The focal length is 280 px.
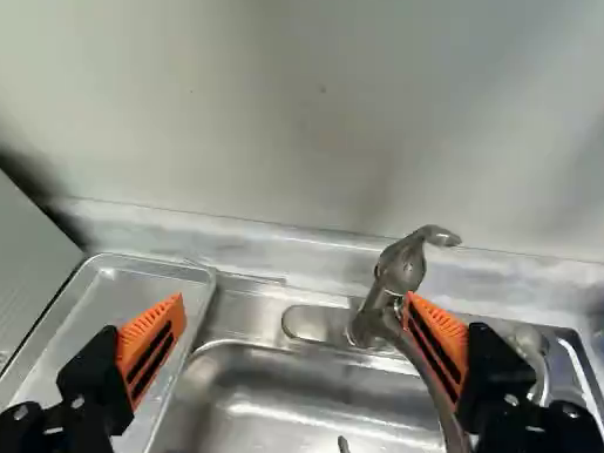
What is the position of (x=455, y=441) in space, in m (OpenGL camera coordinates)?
(0.099, -0.139, -0.176)

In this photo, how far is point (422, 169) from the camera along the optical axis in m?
0.322

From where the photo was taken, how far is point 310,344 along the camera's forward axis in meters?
0.405

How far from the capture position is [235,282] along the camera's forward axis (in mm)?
466

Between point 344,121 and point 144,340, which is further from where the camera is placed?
point 344,121

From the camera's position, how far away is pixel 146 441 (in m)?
0.324

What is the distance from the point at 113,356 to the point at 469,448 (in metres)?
0.215

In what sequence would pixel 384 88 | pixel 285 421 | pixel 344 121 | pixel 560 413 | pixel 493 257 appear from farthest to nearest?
1. pixel 285 421
2. pixel 493 257
3. pixel 344 121
4. pixel 384 88
5. pixel 560 413

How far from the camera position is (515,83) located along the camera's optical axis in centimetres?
24.6

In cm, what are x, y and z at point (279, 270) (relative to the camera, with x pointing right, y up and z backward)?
(-3.8, -7.5, -46.7)

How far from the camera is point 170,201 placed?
42.3 centimetres

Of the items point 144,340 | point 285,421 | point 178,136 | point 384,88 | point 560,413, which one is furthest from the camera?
point 285,421

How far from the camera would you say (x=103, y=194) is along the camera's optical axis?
43.5 centimetres

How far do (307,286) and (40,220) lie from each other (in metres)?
0.404

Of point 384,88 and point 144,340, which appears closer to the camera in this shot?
point 144,340

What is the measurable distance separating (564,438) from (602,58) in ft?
0.925

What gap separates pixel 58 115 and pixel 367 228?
425 millimetres

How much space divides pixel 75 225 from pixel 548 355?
0.761m

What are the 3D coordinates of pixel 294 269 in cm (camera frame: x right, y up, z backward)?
(-1.2, -7.1, -45.9)

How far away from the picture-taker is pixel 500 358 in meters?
0.115

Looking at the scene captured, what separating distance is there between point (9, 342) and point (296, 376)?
40.9 centimetres

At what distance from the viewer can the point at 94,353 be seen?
0.368 feet
